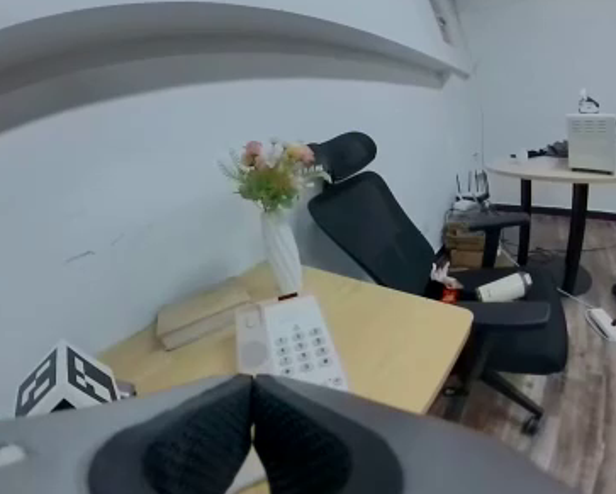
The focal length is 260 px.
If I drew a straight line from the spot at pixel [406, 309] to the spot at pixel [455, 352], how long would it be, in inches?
About 5.2 inches.
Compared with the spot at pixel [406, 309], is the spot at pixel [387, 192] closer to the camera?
No.
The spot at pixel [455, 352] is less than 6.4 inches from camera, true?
No.
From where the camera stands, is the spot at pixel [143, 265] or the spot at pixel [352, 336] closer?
The spot at pixel [352, 336].
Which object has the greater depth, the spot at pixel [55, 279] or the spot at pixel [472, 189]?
The spot at pixel [472, 189].
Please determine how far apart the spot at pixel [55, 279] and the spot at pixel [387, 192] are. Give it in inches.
About 47.9 inches.
